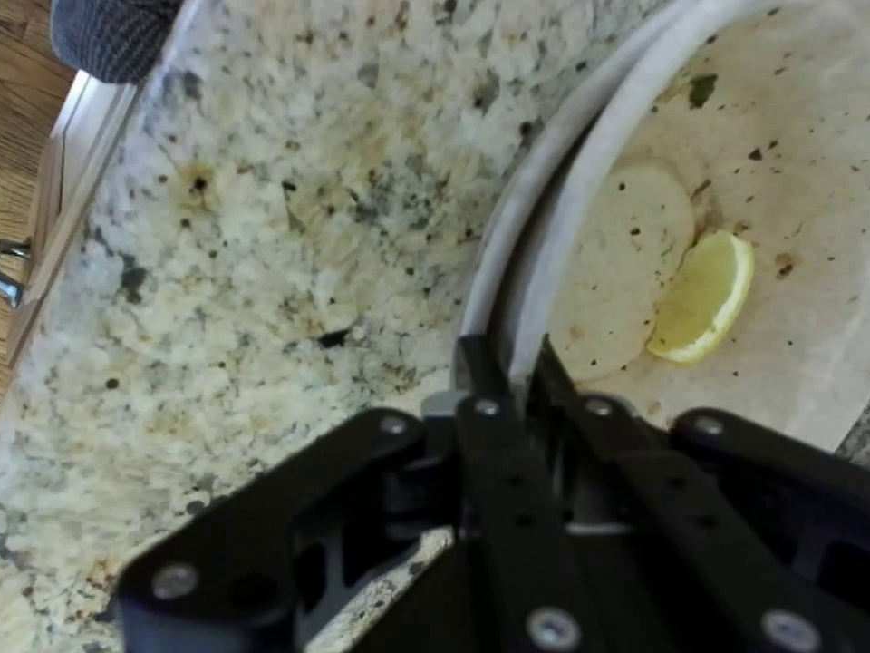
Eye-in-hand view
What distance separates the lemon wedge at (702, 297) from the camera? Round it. ~26 cm
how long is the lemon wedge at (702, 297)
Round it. ~5 cm
